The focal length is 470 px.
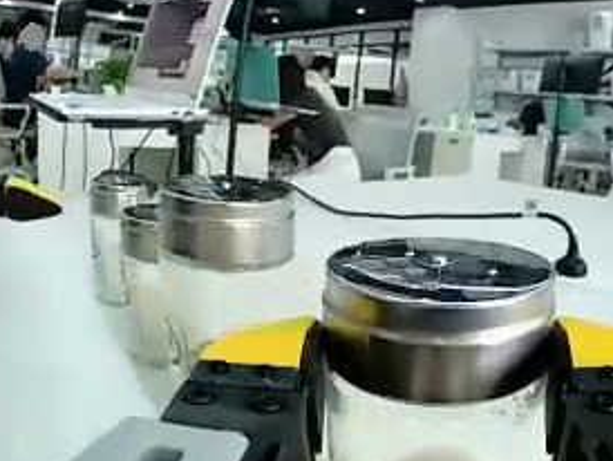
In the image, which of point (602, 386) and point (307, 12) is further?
point (307, 12)

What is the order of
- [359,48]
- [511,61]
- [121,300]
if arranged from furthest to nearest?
[359,48] > [511,61] > [121,300]

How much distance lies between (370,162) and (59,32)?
3274 mm

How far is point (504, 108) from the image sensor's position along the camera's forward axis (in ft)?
16.91

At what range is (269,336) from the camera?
4.12 inches

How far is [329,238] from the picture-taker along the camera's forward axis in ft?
1.83

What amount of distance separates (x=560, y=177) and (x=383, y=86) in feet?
8.38

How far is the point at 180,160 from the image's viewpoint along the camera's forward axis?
956mm

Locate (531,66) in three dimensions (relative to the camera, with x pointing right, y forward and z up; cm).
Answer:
(262.1, 484.7, 189.5)

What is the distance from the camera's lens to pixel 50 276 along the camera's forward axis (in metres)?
0.35

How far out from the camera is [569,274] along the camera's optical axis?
1.372ft

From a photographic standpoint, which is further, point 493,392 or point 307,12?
point 307,12

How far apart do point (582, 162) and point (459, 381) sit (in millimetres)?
4604

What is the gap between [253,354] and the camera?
97 millimetres

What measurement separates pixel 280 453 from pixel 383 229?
21.71 inches

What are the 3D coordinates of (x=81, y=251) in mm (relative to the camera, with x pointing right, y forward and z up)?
(-218, 423, -32)

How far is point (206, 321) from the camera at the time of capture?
168 mm
